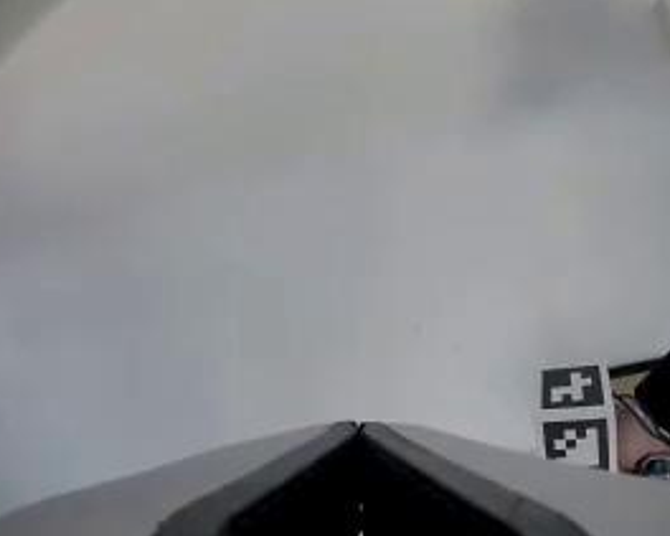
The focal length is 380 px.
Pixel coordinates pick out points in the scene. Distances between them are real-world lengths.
<question>What's the as-the-crow-flies distance from the point at (x=374, y=293) to the point at (x=105, y=123)? No need to be exact.</question>
<answer>759 mm</answer>
<question>Need to know if the point at (x=105, y=123) is further from the camera than the point at (x=262, y=74).</question>
<answer>yes</answer>
<question>what depth is the point at (x=181, y=110) at
No need to be exact.</question>
<answer>719 mm</answer>
<question>Please compute the straight-line distance between the point at (x=262, y=74) and the point at (x=399, y=402). No need to be exact.</question>
<answer>611 mm</answer>
<question>distance camera the point at (x=315, y=257)
No need to be exact.</question>
<answer>627 mm</answer>
<question>distance camera the point at (x=374, y=293)
No need to be exact.</question>
<answer>593 mm</answer>
